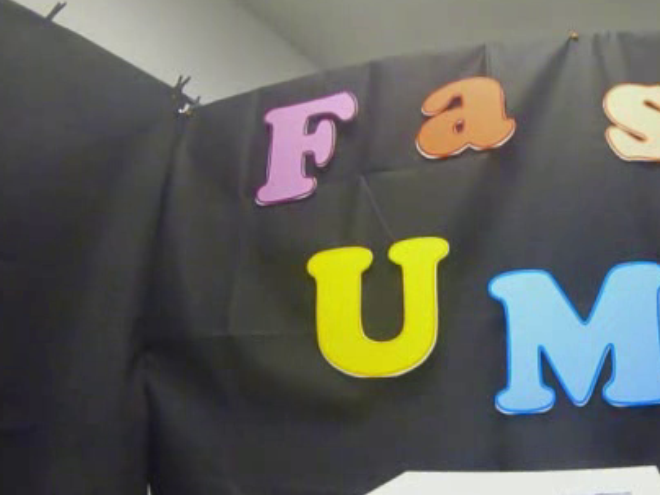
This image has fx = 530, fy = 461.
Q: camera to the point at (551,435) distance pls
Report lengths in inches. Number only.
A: 32.8
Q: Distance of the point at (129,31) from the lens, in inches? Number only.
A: 79.7
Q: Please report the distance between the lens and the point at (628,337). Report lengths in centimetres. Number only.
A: 83.8
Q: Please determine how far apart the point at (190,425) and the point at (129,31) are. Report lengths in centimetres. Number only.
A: 184.5
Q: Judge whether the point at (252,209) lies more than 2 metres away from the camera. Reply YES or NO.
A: NO.
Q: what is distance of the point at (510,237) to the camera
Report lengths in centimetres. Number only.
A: 101.8
